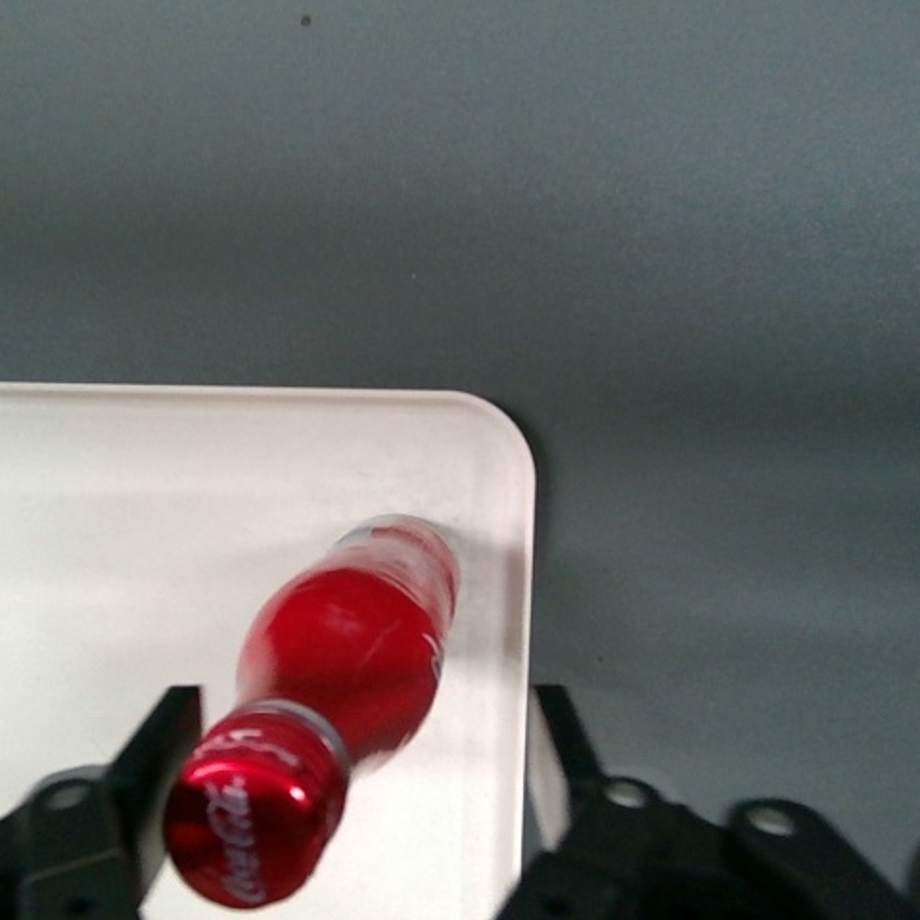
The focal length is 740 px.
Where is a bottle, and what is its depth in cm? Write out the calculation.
Position in the image: (342, 652)
Opposite edges: (238, 671), (396, 750)
Apparent span = sqrt((396 - 238)^2 + (750 - 671)^2) = 177 px
Physical span ≈ 3.7 cm
Depth = focal length * physical span / apparent span = 740 * 3.7 / 177 = 15.5 cm
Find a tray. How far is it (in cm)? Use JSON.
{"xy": [18, 556], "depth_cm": 30.5}
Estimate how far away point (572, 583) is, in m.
0.292
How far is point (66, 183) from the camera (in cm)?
30.0
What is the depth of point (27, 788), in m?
0.309
